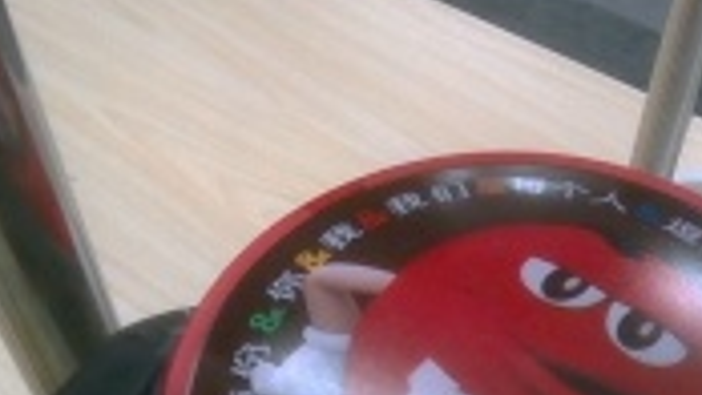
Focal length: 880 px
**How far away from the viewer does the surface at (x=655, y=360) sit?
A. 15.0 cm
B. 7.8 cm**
B

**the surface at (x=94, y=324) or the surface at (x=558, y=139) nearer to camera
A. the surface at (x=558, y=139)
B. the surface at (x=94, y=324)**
B

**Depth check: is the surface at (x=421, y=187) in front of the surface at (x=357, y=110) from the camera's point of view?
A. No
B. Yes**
B

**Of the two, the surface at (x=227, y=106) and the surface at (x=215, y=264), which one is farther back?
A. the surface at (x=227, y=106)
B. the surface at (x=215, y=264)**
A

